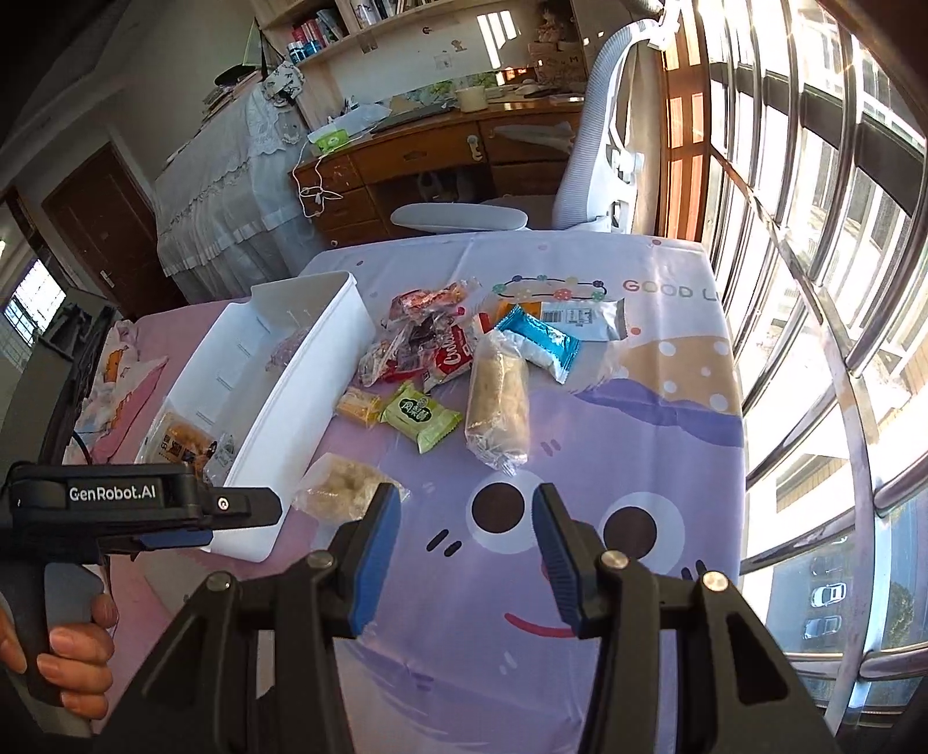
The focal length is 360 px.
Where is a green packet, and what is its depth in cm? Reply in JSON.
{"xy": [410, 412], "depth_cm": 31.3}
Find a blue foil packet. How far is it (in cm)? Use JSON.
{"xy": [546, 347], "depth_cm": 30.5}
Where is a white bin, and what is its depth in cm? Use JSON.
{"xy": [275, 420], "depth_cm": 27.9}
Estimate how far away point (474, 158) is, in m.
0.934
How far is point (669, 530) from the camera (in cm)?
21.3
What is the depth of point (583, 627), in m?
0.065
